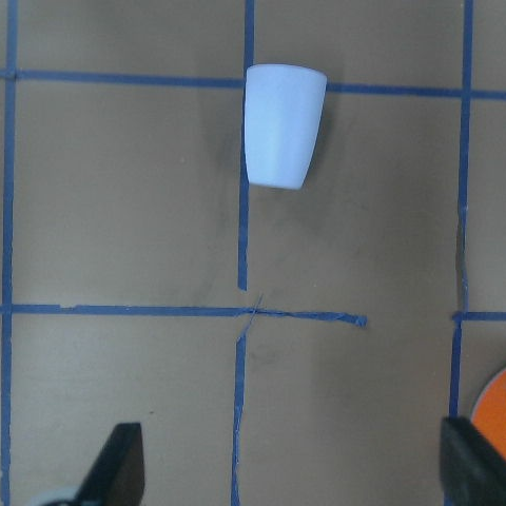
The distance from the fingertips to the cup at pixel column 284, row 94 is 34 cm.
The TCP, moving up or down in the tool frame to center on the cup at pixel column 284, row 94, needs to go 17 cm up.
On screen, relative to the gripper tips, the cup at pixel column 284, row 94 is higher.
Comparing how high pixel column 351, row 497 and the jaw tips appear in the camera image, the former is lower.
